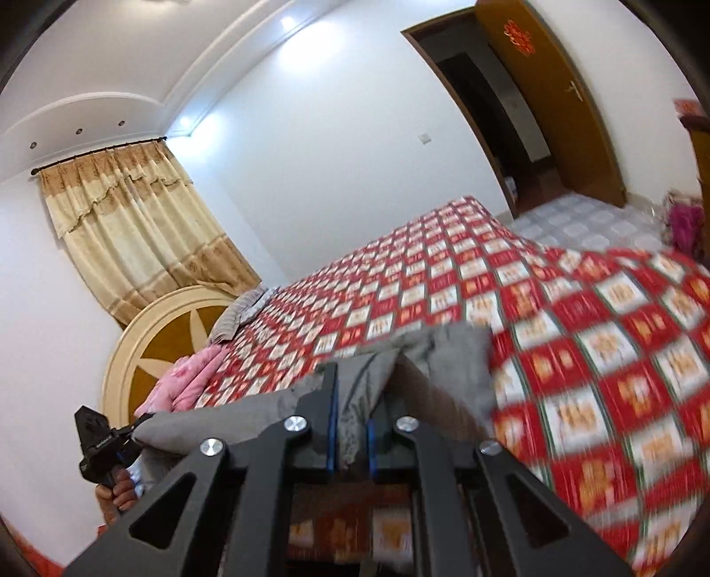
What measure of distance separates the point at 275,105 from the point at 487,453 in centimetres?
253.8

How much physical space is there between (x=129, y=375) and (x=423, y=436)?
62.25 inches

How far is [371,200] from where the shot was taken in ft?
6.893

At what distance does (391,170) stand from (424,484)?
7.233 ft

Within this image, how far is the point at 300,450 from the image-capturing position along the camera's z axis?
0.255 feet

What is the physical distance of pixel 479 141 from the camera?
5.319ft

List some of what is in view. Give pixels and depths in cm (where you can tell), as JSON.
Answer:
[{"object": "red paper ornament", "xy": [518, 37]}, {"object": "open brown door", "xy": [550, 89]}, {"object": "pink quilt", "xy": [186, 377], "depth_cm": 104.2}, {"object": "round headboard", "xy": [147, 350], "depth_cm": 119.5}, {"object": "striped grey pillow", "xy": [242, 310]}]

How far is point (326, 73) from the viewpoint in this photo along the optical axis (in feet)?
5.126

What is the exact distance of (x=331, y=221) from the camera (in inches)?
89.29

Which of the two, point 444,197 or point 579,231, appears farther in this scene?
point 444,197

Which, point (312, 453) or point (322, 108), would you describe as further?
point (322, 108)

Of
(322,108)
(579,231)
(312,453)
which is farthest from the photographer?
(322,108)

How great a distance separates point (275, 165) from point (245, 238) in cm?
72.1

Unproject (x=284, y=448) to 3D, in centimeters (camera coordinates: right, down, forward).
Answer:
(-2.0, 4.2, 7.3)

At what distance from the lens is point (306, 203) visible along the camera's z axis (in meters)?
2.227

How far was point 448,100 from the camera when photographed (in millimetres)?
1515

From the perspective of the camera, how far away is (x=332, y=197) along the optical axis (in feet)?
7.075

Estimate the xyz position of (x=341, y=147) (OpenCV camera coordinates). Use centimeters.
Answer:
(-7.4, -127.5, 190.6)
